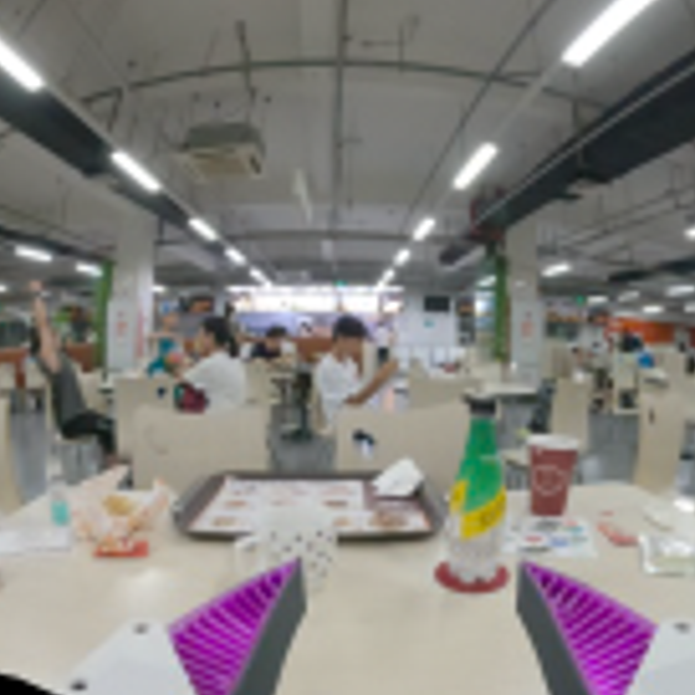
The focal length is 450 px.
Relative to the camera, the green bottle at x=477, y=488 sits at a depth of 41.5 centimeters.
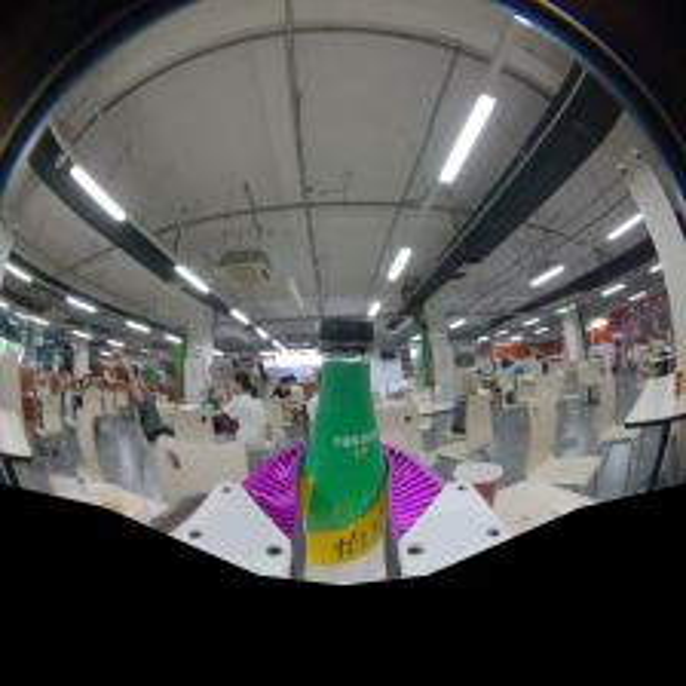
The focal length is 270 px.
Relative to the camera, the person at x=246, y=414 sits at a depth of 242.7 centimeters.
